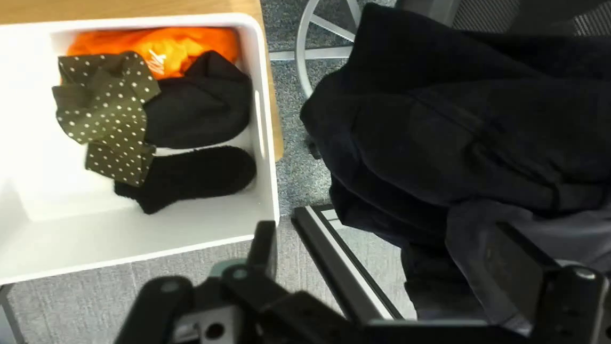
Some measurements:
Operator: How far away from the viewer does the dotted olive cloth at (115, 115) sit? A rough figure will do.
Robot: ~488 millimetres
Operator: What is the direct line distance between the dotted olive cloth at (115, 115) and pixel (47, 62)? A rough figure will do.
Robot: ~155 millimetres
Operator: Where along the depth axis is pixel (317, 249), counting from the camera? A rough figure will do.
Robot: ~1211 millimetres
